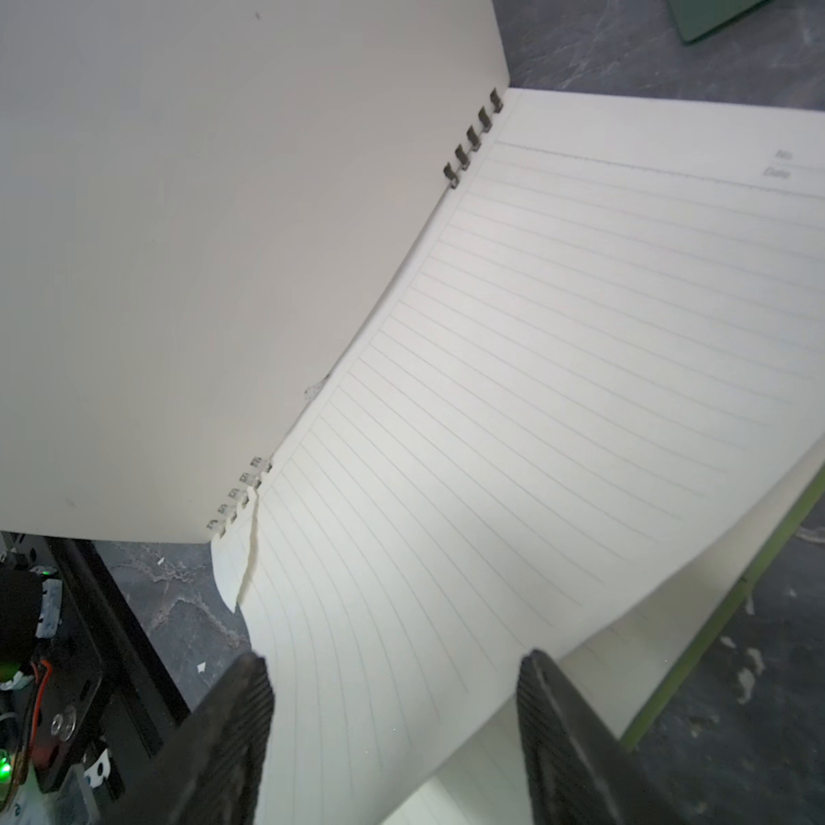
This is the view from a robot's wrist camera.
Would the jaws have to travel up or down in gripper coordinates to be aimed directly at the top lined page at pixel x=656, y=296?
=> Go up.
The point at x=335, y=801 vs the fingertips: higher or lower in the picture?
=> In the picture, the point at x=335, y=801 appears lower than the fingertips.
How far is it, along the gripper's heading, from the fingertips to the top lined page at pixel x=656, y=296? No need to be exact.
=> About 9 centimetres.
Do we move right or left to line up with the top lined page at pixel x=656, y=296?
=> Easy: right.
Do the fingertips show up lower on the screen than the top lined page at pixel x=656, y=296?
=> Yes.
